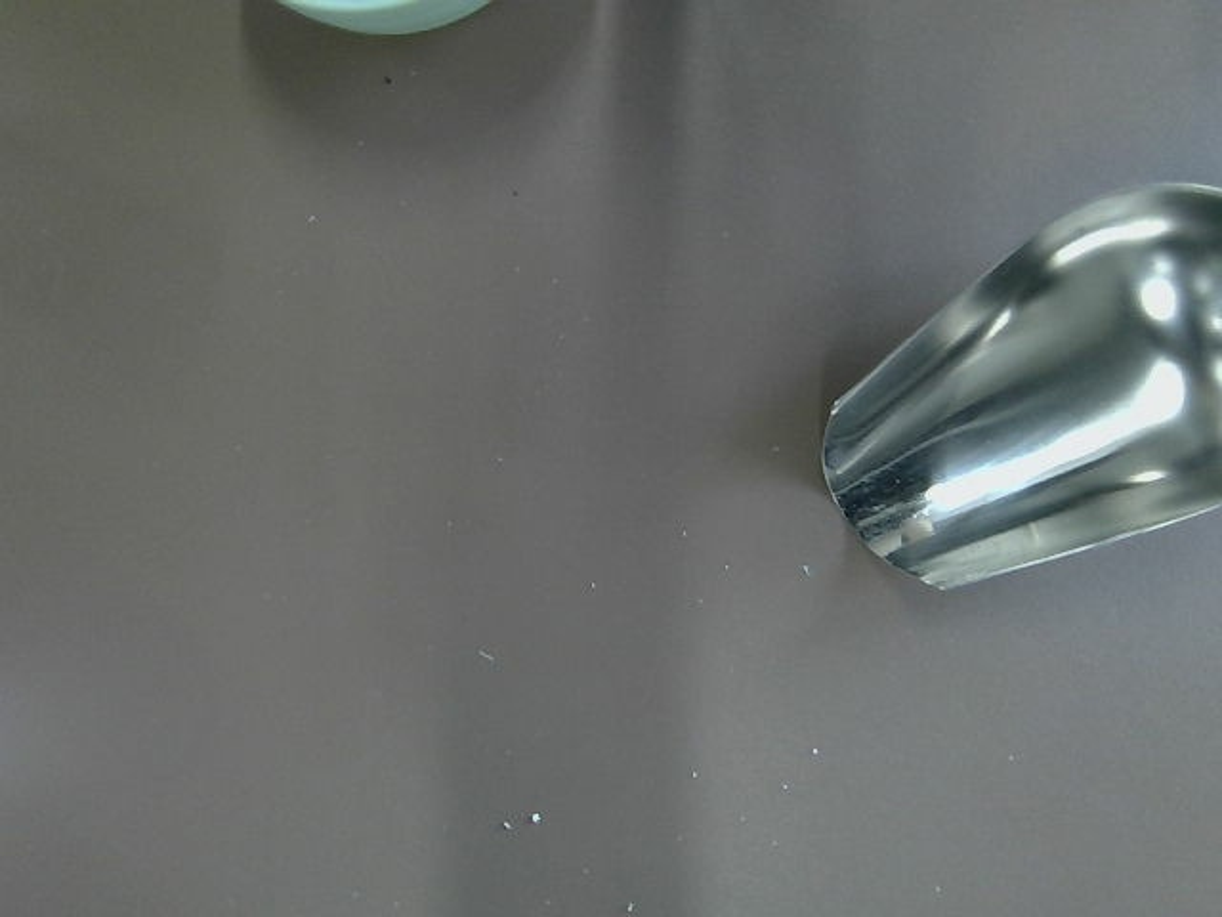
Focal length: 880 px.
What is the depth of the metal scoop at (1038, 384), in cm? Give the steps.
Actual span ≈ 9.4 cm
Edge pixels: (1002, 263), (1086, 546)
Span in pixels = √((1086 − 1002)² + (546 − 263)²) = 295 px
Depth = focal length × actual span ÷ span in pixels = 880 × 9.4 ÷ 295 = 28.0 cm
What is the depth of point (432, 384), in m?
0.325
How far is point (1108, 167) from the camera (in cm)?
30.1
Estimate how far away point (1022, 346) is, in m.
0.277
